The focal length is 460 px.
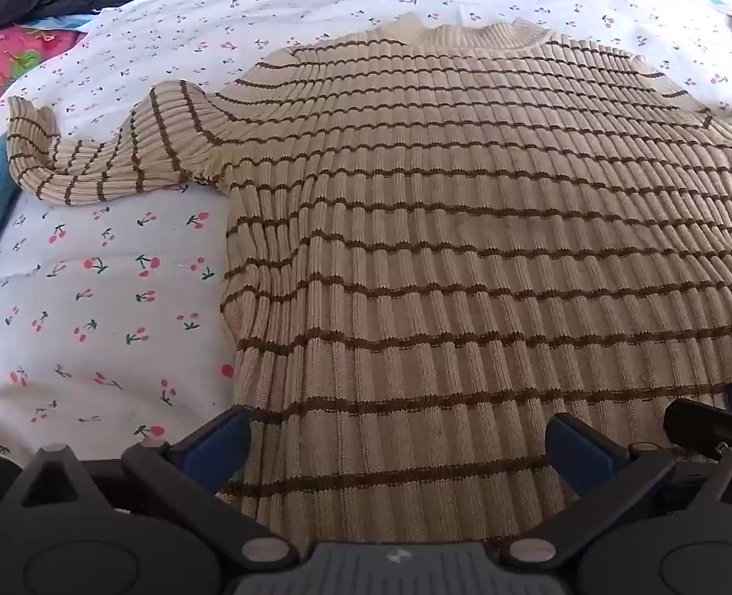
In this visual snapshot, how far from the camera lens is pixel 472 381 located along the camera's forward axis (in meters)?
0.166

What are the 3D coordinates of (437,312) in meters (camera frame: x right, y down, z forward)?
(0.029, 0.006, 0.182)

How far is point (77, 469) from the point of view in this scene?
74mm

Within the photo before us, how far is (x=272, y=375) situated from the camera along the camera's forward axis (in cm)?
17.3

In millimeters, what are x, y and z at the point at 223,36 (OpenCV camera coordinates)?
(-154, -274, 407)

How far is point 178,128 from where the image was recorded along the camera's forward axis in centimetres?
27.0

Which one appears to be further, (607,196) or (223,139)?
(223,139)

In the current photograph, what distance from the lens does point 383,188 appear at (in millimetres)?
233

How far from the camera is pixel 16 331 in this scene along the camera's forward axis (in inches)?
7.78

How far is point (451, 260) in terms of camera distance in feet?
0.661

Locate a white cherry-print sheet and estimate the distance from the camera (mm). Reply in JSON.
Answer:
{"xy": [108, 301], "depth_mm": 207}

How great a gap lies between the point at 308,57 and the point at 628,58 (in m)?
0.297

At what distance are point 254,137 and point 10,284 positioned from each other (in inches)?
7.34

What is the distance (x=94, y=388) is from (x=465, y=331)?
0.166m

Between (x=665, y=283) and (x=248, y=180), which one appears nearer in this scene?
(x=665, y=283)

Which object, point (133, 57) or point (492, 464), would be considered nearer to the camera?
point (492, 464)

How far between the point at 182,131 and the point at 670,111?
370mm

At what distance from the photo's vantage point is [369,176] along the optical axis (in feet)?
0.792
